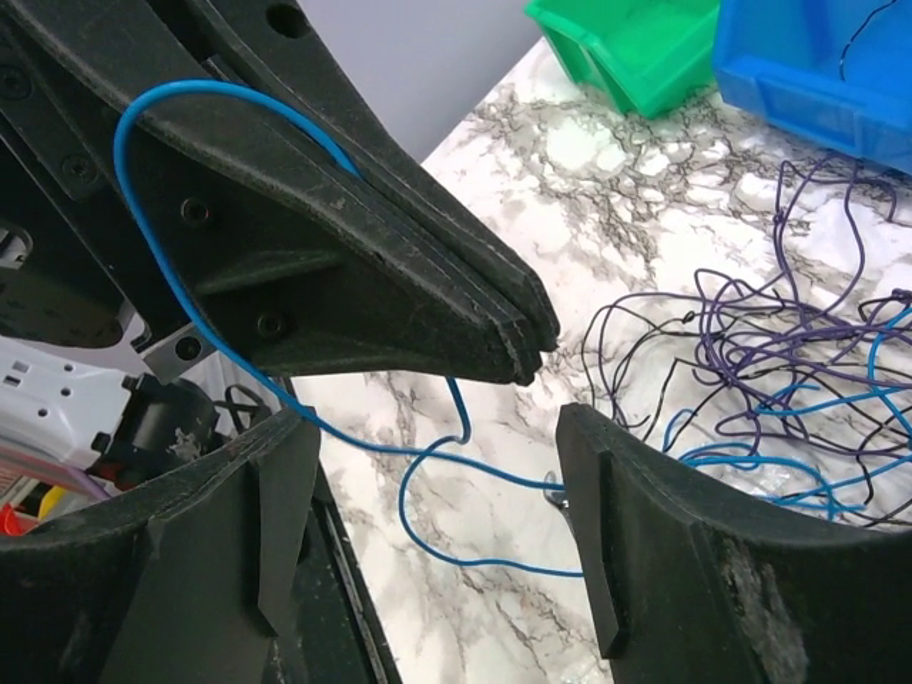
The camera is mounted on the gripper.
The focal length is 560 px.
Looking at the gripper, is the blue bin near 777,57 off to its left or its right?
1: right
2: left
1
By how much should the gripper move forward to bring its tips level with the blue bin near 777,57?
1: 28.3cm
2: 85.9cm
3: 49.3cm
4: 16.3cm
1
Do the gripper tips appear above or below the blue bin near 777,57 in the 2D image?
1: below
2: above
1
